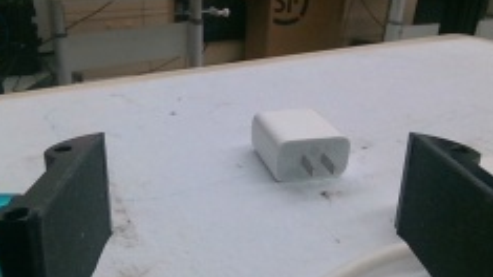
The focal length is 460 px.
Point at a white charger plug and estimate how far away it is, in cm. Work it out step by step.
Position in the image: (301, 147)
Edge pixels: (255, 148), (347, 139)
Size in pixels = √((347 − 255)² + (148 − 139)²) = 92 px
Physical size ≈ 5.8 cm
Depth = focal length × physical size / size in pixels = 460 × 5.8 / 92 = 29.0 cm
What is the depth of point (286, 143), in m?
0.262
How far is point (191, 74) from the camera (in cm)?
46.6
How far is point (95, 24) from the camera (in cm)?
207.9
